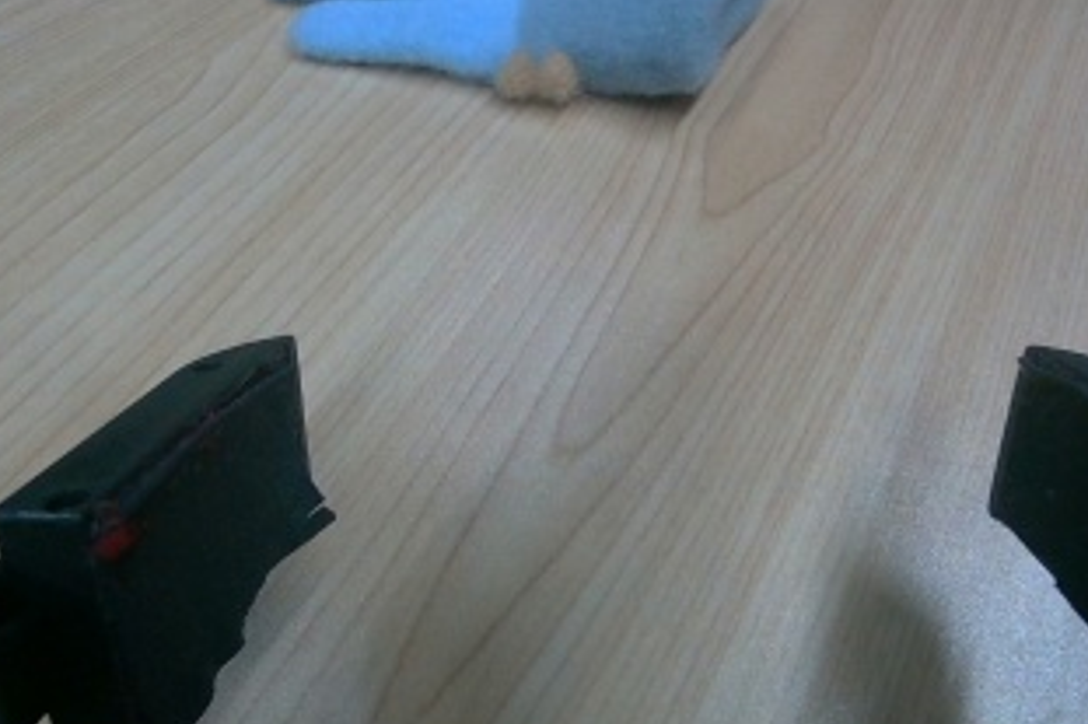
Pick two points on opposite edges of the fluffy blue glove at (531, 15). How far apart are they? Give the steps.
Actual size ~ 11.1 cm
Endpoints: (299, 15), (753, 15)
Size in the image = 753 - 299 = 454 px
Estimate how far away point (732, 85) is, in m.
0.172
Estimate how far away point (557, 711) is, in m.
0.100
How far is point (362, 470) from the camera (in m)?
0.122
